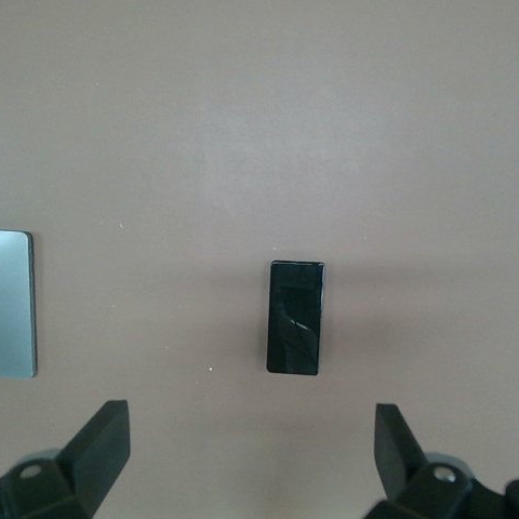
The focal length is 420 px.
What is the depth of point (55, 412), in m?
0.613
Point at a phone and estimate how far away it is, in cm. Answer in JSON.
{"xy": [296, 285], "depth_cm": 56.3}
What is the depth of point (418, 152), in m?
0.542
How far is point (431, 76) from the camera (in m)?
0.528
